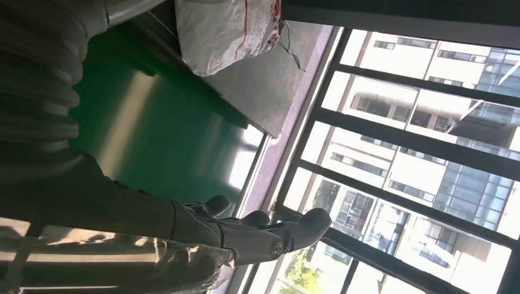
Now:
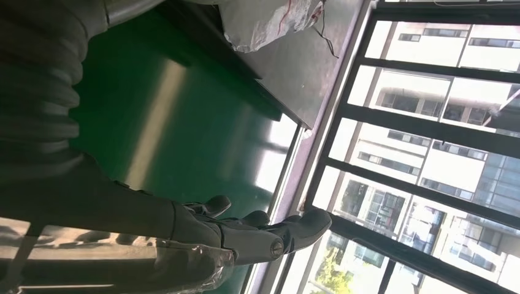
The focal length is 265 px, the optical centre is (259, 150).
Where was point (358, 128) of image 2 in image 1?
[331, 132]
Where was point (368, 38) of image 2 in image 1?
[343, 45]
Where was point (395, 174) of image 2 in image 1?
[365, 177]
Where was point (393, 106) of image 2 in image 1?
[367, 110]
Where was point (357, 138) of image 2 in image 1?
[330, 141]
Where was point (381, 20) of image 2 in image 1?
[358, 27]
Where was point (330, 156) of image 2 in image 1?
[302, 158]
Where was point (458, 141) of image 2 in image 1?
[421, 150]
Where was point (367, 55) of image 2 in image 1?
[341, 62]
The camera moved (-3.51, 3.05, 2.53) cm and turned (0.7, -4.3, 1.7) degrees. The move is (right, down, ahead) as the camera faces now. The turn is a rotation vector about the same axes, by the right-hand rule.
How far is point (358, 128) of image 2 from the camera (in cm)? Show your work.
Same point in image 1: (331, 132)
Lens distortion: small
With the camera's turn undone = (331, 132) rotated by (-0.7, 4.3, -1.7) degrees = (352, 132)
Shift in x = 352 − 358 = -6 px, too small to triangulate
Depth ≈ 241.0 cm
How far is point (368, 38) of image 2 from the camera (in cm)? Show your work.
Same point in image 1: (343, 45)
Lens distortion: small
With the camera's turn undone = (343, 45) rotated by (-0.7, 4.3, -1.7) degrees = (362, 43)
Shift in x = 362 − 368 = -6 px, too small to triangulate
Depth ≈ 253.8 cm
